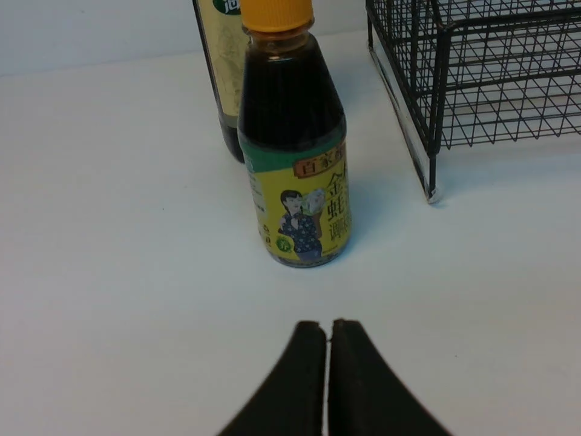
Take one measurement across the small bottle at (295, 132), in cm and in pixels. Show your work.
True span: about 5.5 cm
Opposite edges: (238, 135), (346, 130)
Span in pixels = sqrt((346 - 238)^2 + (135 - 130)^2) = 108 px
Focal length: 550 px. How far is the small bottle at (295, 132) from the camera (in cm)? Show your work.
Depth = focal length * true span / span in pixels = 550 * 5.5 / 108 = 28.0 cm
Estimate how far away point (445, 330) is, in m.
0.29
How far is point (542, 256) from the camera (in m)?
0.33
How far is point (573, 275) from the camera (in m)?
0.31
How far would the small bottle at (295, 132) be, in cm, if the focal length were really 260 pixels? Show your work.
Depth = focal length * true span / span in pixels = 260 * 5.5 / 108 = 13.2 cm
